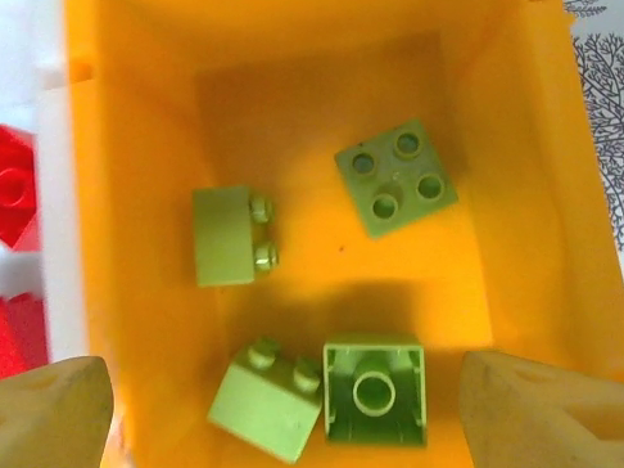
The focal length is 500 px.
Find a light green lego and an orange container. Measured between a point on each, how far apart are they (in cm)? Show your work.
Light green lego: pixel (372, 373), depth ~ 15.9 cm
Orange container: pixel (247, 44), depth ~ 17.8 cm
Offset across the image ~ 11.7 cm
Depth offset = 17.8 - 15.9 = 1.9 cm
Straight-line distance = sqrt(offset across the image**2 + depth offset**2) = sqrt(11.7**2 + 1.9**2) = 11.9 cm
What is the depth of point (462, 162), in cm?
18.0
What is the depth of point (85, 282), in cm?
12.2
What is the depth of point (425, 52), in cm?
18.8
